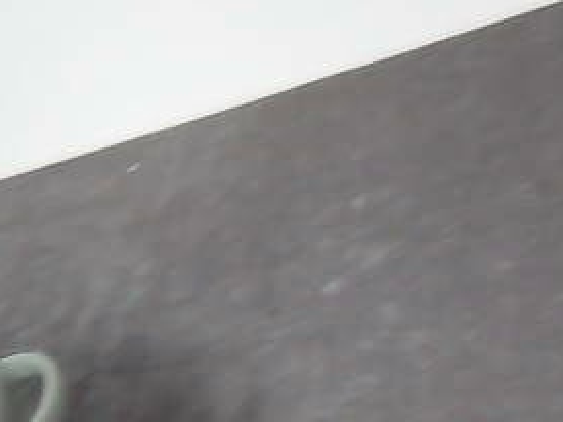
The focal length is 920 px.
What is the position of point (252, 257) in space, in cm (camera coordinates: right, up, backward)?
(-2.0, -3.1, -62.8)

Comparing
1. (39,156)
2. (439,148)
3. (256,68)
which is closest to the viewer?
(439,148)

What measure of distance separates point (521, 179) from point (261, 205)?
7.59 inches

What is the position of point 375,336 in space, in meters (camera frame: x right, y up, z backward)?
(0.053, -0.071, -0.518)

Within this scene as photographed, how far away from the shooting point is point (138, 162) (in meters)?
0.809

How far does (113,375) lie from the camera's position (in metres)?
0.585

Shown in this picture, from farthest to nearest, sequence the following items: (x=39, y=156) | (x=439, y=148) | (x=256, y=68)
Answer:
(x=39, y=156)
(x=256, y=68)
(x=439, y=148)

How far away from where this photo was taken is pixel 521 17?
74.4 centimetres

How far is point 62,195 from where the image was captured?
2.668 ft

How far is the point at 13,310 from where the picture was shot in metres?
0.696

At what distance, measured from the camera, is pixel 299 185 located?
676mm

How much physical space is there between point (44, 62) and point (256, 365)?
1.270ft

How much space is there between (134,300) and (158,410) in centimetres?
12.0

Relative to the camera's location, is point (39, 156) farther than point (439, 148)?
Yes

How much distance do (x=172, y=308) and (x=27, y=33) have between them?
30.1 centimetres

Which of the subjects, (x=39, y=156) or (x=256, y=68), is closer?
(x=256, y=68)

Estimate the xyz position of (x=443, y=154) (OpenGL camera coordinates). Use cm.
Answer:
(11.1, 3.9, -63.5)

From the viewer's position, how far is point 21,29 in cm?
79.0

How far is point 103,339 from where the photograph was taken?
2.043 ft

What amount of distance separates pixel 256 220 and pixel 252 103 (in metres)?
0.179

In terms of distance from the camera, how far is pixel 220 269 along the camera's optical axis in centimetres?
63.3

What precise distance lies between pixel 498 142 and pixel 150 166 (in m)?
0.308
